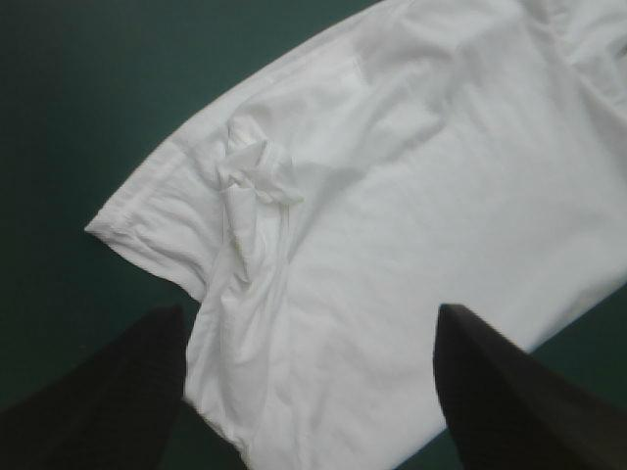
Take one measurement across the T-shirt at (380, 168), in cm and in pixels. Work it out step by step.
True size ≈ 29.2 cm
Edges: (287, 54), (527, 349)
Size in the image = √((527 - 287)² + (349 - 54)²) = 380 px
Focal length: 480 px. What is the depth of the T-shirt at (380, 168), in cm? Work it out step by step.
Distance = focal length × true size / size in the image = 480 × 29.2 / 380 = 36.9 cm
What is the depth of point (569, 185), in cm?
39.8
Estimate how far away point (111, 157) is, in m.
0.36
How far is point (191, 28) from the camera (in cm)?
37.9
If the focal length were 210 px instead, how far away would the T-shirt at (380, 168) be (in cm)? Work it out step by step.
Distance = focal length × true size / size in the image = 210 × 29.2 / 380 = 16.1 cm
